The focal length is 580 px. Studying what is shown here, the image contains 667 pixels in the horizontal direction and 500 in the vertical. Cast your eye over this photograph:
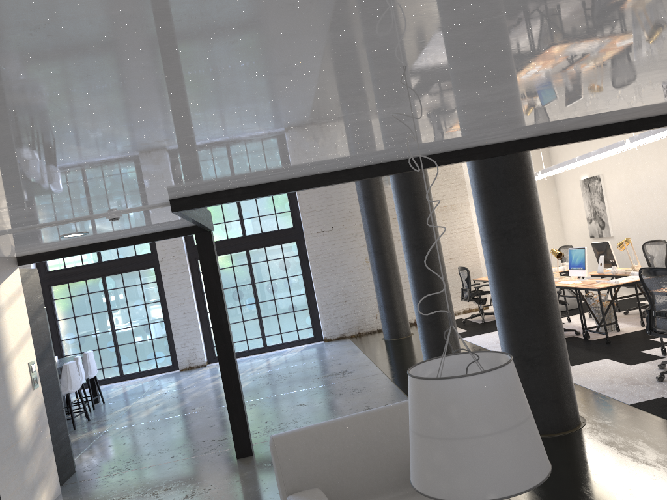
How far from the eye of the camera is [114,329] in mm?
12000

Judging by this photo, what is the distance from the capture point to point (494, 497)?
5.26ft

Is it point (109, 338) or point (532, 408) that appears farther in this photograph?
point (109, 338)

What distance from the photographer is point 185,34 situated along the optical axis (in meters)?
1.28

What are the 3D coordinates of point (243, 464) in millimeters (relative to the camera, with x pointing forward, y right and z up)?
(5340, -834, -1902)

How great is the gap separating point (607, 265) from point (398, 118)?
733cm

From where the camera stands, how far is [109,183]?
278 cm

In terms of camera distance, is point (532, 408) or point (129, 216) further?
point (532, 408)

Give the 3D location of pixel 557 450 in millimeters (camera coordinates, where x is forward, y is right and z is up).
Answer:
(4331, 1683, -1435)

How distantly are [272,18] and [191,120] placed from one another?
30.5 inches

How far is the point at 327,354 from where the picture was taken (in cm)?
1052

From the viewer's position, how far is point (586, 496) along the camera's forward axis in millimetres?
3555

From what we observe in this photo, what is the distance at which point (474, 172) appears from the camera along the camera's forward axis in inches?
190

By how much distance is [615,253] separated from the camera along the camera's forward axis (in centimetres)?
1086

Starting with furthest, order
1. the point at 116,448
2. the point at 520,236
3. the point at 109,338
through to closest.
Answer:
the point at 109,338 → the point at 116,448 → the point at 520,236

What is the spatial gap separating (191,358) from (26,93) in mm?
10877

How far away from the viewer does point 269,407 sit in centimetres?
735

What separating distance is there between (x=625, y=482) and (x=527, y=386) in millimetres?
1169

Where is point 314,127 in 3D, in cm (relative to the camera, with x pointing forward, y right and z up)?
(243, -8, 55)

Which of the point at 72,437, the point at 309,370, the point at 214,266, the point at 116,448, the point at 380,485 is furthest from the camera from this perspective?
the point at 309,370

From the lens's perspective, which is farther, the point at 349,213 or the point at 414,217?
the point at 349,213

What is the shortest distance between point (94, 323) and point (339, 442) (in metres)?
9.99

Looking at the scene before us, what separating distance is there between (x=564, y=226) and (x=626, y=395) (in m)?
7.94
